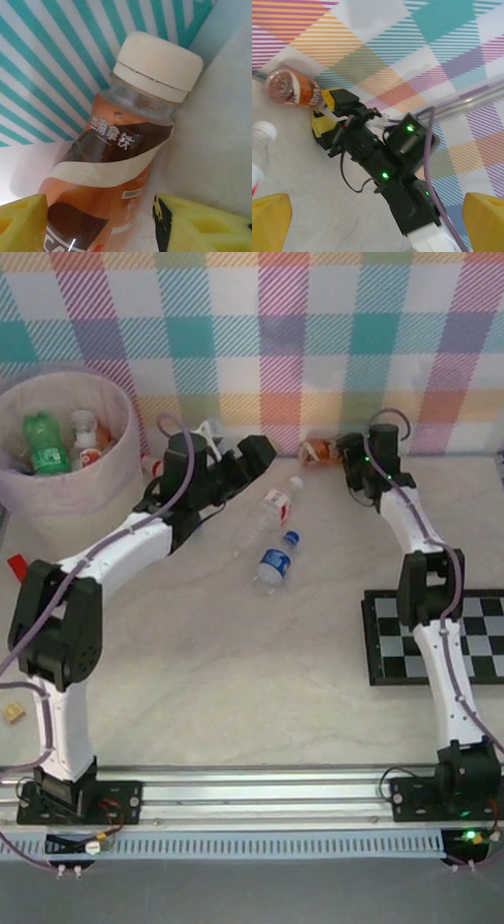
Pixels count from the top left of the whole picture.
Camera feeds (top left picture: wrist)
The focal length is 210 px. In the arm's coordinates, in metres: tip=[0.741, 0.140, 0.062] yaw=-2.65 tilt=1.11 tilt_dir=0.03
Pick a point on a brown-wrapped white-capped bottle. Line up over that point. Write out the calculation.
Brown-wrapped white-capped bottle: pixel (105, 173)
Where the gripper would land: (101, 204)
Error right in the picture ≈ 0.010 m
Error up in the picture ≈ 0.017 m
Picture right, in the arm's axes = (cos(yaw), sin(yaw)) = (cos(-2.65), sin(-2.65)) = (-0.882, -0.472)
Picture up, in the arm's axes = (-sin(yaw), cos(yaw)) = (0.472, -0.882)
Move = error right * picture right + error up * picture up = 0.010 * (-0.882, -0.472) + 0.017 * (0.472, -0.882) = (-0.001, -0.020) m
Goal = tip + move = (0.741, 0.140) + (-0.001, -0.020) = (0.740, 0.120) m
Distance to move = sqrt((-0.001)^2 + (-0.020)^2) = 0.02002 m
Lined up before the move (within 0.02 m)? 0.02002 >= 0.02, so no
